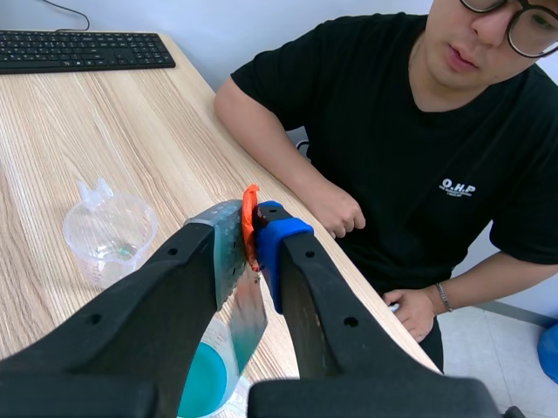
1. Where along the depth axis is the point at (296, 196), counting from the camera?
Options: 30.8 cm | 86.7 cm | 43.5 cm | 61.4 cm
61.4 cm
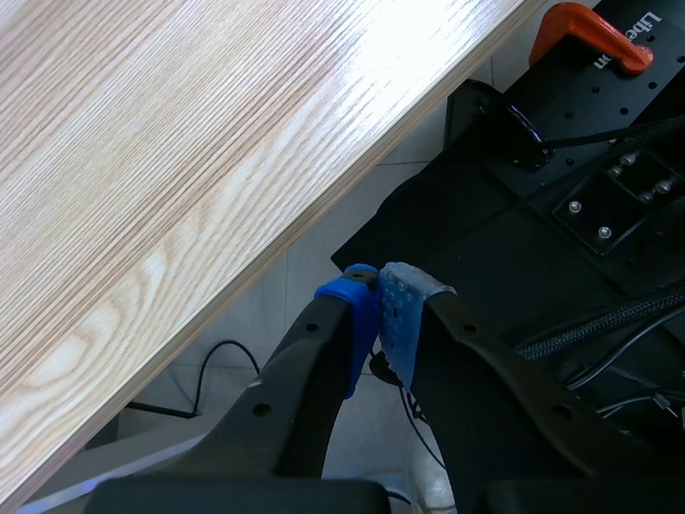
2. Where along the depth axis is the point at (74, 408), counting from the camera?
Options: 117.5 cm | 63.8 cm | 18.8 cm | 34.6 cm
18.8 cm
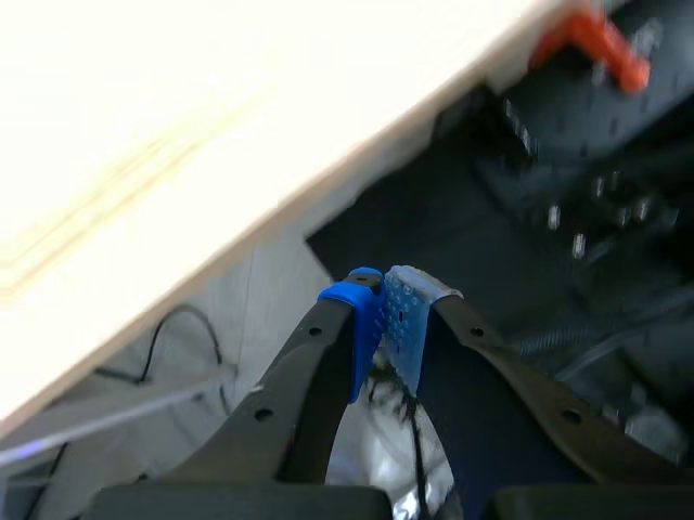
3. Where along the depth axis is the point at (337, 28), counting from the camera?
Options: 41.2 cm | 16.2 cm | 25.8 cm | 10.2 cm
16.2 cm
